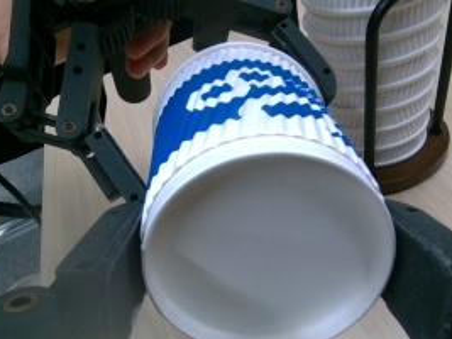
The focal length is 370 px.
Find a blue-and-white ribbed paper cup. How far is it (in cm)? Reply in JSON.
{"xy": [268, 226], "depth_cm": 7.6}
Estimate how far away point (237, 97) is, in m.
0.084
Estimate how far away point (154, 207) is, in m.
0.074
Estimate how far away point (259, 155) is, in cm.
6.8
